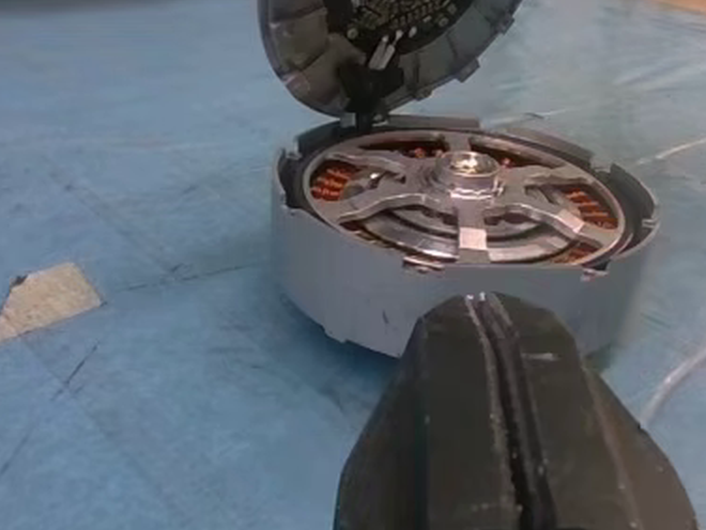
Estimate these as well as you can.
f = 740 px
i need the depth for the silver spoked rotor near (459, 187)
roughly 169 millimeters

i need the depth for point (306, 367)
roughly 165 millimeters

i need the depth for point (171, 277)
roughly 195 millimeters

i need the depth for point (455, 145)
roughly 198 millimeters

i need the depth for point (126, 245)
roughly 207 millimeters

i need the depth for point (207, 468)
roughly 137 millimeters

